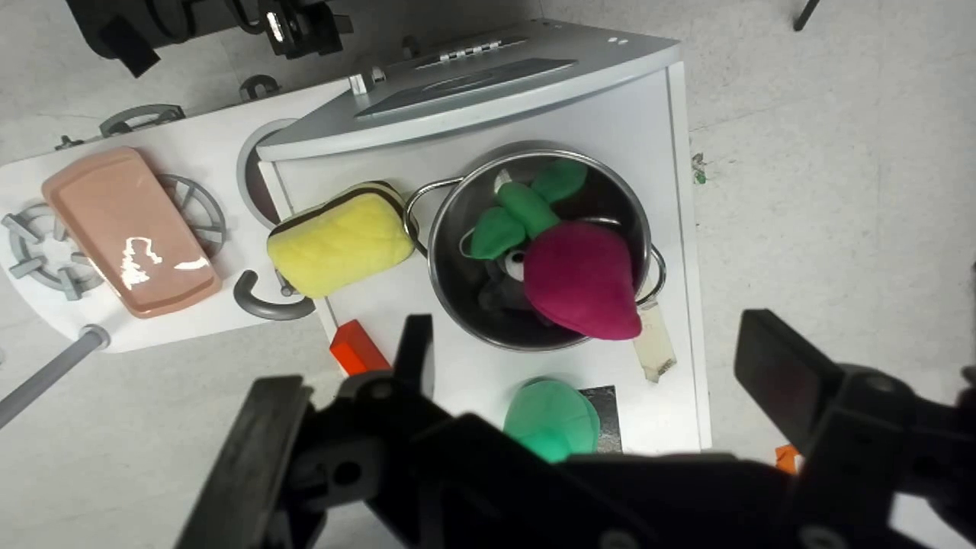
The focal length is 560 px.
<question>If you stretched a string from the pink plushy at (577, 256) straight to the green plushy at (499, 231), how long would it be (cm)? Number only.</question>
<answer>5</answer>
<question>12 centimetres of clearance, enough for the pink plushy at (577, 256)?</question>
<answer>Yes.</answer>
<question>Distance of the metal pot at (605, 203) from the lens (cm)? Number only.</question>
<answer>33</answer>
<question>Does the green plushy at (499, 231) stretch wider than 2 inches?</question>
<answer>No.</answer>
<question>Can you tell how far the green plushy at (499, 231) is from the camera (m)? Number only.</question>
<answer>0.32</answer>
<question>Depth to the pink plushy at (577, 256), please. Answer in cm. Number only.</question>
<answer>30</answer>
